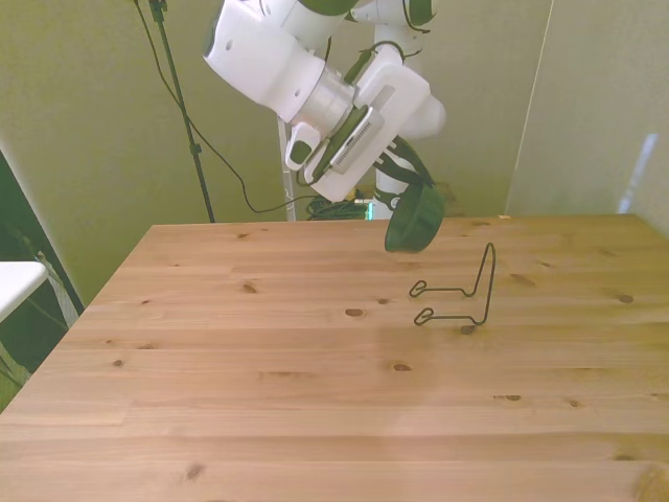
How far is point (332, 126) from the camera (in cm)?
49.5
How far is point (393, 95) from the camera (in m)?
0.502
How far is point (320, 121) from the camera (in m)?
0.492
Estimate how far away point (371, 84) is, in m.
0.493
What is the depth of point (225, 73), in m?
0.464
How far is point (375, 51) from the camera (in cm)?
48.6
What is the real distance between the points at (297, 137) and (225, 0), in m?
0.161
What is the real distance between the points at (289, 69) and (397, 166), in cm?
19.4
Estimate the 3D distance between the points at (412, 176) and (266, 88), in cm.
23.1
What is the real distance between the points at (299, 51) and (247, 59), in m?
0.062
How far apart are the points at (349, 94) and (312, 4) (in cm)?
10.3
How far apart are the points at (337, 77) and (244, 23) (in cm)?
11.7
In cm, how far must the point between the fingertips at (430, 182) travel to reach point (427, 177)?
2.0
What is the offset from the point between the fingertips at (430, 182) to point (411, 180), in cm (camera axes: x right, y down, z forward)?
-3.0, 0.0, -1.6
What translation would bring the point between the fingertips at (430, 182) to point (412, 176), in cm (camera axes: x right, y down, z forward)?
-3.0, -0.5, -2.0
